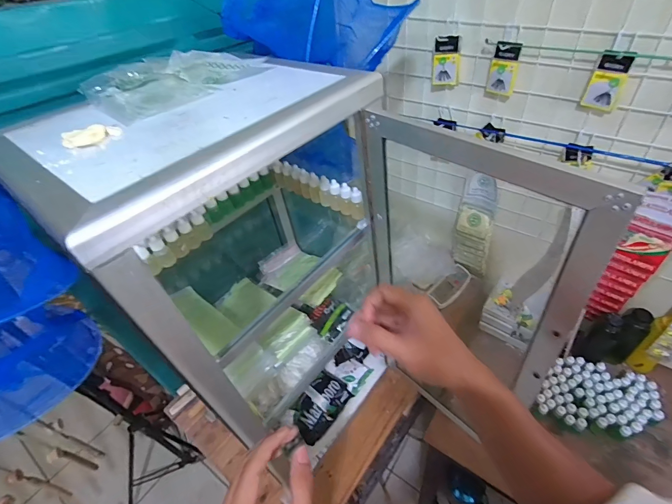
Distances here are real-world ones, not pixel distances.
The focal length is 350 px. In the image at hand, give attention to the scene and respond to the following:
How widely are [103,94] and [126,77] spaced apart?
0.198ft

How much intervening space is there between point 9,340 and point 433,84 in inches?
33.47

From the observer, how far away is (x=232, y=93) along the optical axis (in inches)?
16.37

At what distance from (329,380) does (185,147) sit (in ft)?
1.961

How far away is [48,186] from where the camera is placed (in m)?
0.296

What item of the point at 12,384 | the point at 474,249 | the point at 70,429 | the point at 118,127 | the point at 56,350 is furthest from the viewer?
the point at 70,429

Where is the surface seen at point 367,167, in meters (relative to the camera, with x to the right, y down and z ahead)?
(0.045, -0.117, 0.464)

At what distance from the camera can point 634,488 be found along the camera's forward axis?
14.09 inches

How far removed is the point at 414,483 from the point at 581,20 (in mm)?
1481

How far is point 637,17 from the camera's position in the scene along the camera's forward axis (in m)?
0.489

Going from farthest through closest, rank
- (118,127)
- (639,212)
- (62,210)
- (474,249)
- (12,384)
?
(474,249)
(639,212)
(12,384)
(118,127)
(62,210)

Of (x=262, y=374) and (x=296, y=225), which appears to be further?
(x=296, y=225)

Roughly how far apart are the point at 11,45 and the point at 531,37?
775mm

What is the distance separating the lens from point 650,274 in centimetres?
68.6

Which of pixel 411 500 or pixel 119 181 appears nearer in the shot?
pixel 119 181

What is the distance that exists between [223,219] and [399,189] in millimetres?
561

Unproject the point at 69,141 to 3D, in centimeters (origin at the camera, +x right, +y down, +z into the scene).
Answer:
(-25.1, -10.6, 34.4)

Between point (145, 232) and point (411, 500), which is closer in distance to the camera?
point (145, 232)

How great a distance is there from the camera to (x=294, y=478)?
33.6 centimetres

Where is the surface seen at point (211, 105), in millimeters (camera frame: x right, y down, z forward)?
(-138, -166, 394)

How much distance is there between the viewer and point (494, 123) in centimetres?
71.9

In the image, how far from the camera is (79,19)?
0.453 metres

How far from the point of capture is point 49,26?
44.1cm
